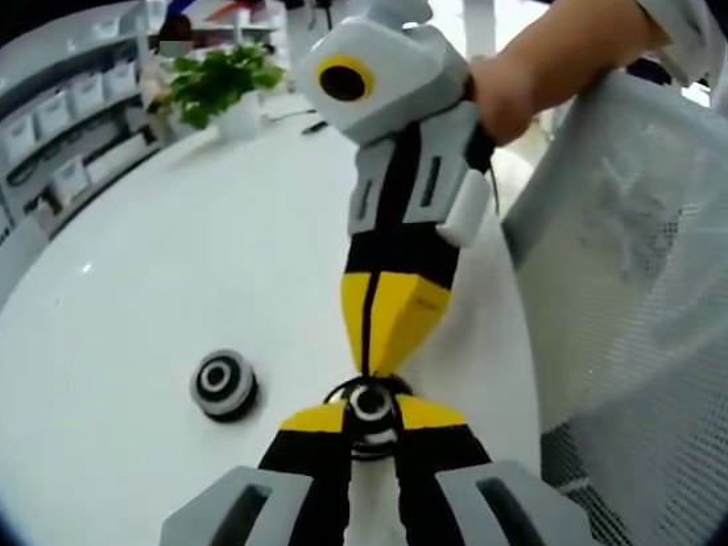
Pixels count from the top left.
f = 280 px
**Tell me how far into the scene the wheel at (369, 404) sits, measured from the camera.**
4.9 inches

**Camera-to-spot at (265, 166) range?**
17.2 inches

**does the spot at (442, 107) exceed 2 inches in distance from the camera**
Yes

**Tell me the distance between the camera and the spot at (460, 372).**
5.8 inches

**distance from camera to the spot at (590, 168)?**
6.2 inches

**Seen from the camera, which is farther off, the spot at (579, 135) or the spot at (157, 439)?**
The spot at (579, 135)

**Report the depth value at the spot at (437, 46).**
3.8 inches

